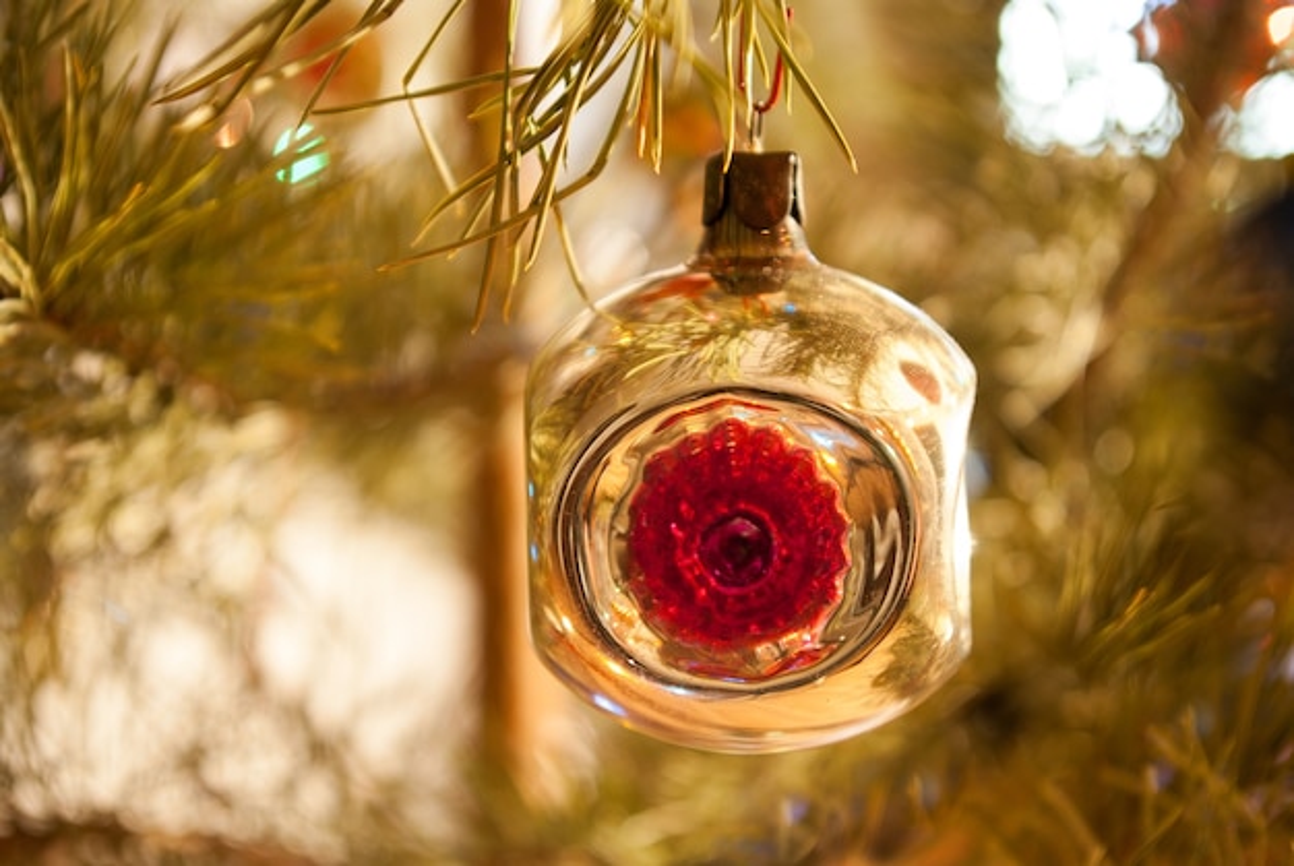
Along the viewing direction, how far away is the red glitter detail (centimeters)? A rough figure will do. About 22 cm.
Along the viewing direction, how far away is the concave indent in ornament near (741, 538) (centimeters)? A rough figure will do. About 22 cm.
Along the viewing direction, how far away is the glass christmas ornament near (749, 488) (centimeters)? A rough figure will do. About 22 cm.
Along the viewing direction, how far away is the ornament neck (centimeters)? A rough figure will do. About 23 cm.
the glass christmas ornament near (749, 488), width
[centimeters] A rough figure will do. About 5 cm.
Any idea how wide the concave indent in ornament near (741, 538) is (centimeters)? A rough figure will do. About 4 cm.
